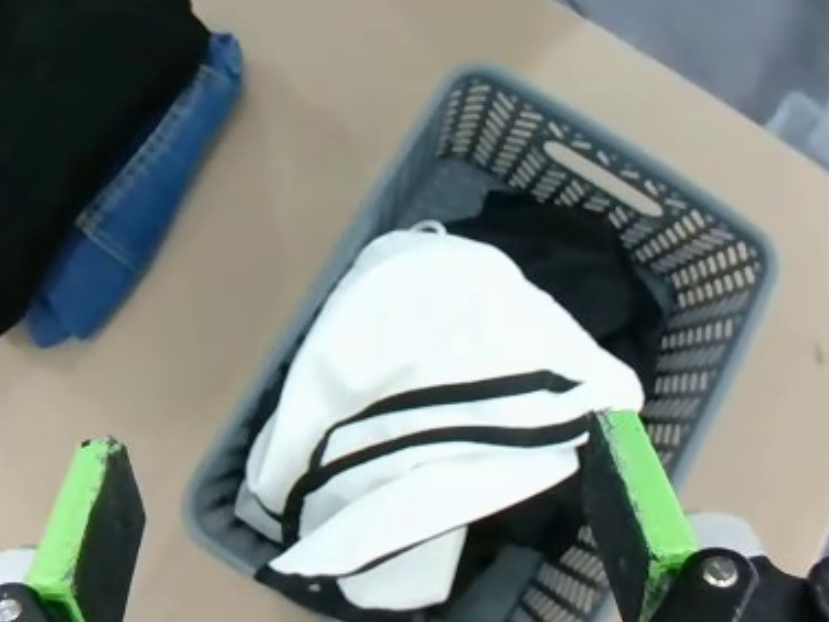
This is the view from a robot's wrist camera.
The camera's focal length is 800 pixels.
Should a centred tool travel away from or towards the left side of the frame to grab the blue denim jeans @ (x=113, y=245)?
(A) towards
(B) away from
(A) towards
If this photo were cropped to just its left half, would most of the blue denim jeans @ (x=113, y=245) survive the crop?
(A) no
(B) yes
(B) yes
